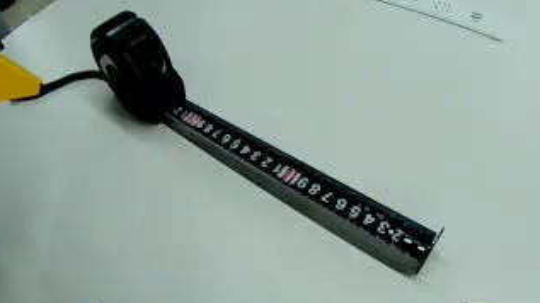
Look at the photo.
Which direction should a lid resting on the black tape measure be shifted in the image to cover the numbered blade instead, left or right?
Right.

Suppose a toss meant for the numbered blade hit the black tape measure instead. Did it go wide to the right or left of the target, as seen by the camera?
Left.

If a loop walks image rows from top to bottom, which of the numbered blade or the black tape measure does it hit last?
The numbered blade.

